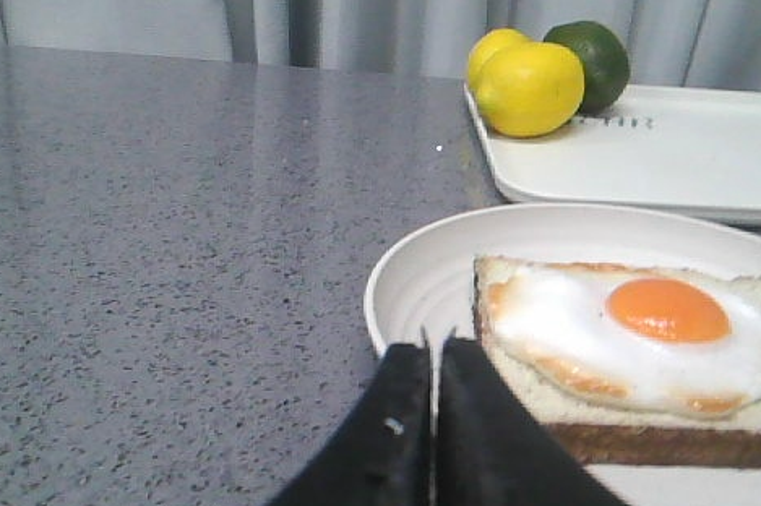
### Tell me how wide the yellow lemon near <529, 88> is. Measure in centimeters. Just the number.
7.5

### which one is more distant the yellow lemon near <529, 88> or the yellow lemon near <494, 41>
yellow lemon near <494, 41>

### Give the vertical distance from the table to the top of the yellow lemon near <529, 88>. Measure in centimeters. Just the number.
5.7

